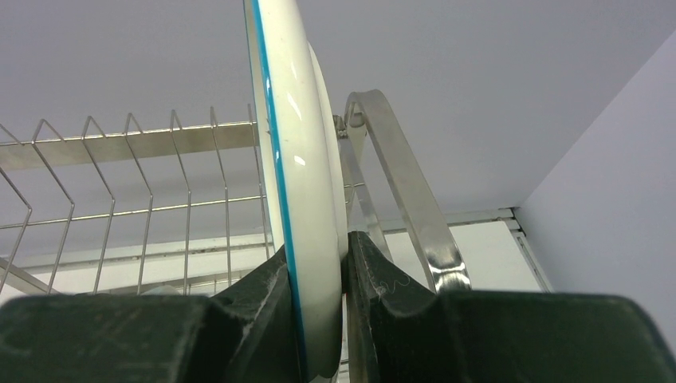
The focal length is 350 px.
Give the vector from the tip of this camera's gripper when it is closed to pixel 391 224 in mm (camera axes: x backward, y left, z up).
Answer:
(-533, -114, -48)

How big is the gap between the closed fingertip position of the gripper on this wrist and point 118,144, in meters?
0.217

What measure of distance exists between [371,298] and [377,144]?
16.4 centimetres

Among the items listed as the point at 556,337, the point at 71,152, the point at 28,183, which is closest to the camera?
the point at 556,337

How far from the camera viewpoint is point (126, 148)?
0.907 ft

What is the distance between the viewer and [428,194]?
20.3cm

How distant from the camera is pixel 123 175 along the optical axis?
477mm

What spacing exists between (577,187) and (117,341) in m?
0.722

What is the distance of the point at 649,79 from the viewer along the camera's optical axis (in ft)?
1.557

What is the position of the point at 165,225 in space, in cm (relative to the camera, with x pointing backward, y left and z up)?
(-57.7, 28.5, -5.8)

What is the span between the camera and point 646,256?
496 millimetres

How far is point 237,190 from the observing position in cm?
54.1

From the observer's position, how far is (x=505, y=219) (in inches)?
28.48

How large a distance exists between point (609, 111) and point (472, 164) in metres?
0.216

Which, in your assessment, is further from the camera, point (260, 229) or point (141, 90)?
point (260, 229)

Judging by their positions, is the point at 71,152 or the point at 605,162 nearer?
the point at 71,152

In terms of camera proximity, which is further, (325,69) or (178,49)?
(325,69)

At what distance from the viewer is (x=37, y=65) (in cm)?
34.4

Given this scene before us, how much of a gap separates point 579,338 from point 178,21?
39.3 cm

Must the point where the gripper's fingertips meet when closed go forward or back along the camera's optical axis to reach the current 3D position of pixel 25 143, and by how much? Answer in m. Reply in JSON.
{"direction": "forward", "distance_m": 0.106}

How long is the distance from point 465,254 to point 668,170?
1.043 feet

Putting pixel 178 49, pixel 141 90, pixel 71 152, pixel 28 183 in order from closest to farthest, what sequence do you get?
pixel 71 152 → pixel 178 49 → pixel 141 90 → pixel 28 183

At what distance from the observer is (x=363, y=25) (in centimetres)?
37.1

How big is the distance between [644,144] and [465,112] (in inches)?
10.16

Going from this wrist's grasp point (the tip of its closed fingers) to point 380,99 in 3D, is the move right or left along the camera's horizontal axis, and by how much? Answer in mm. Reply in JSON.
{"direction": "right", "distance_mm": 36}

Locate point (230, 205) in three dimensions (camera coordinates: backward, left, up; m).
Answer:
(-0.568, 0.172, -0.024)

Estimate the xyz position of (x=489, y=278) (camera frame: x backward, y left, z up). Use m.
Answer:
(-0.629, -0.282, -0.159)
